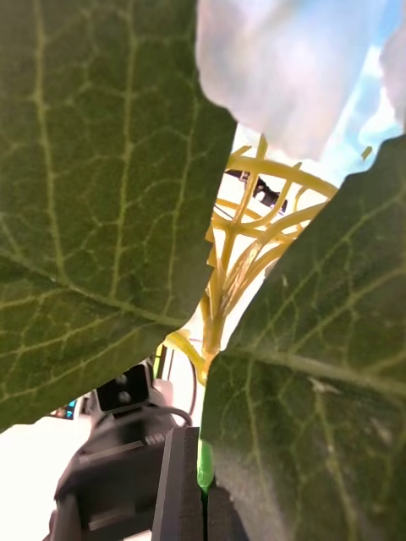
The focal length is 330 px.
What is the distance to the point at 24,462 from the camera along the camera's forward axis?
1506 millimetres

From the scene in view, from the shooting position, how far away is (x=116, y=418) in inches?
10.55

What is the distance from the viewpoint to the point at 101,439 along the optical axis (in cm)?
25.7

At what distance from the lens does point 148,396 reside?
0.27 metres

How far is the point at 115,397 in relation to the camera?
26.2 centimetres

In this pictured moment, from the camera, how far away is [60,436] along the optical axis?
1.63 meters

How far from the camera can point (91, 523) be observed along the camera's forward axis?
23.4cm
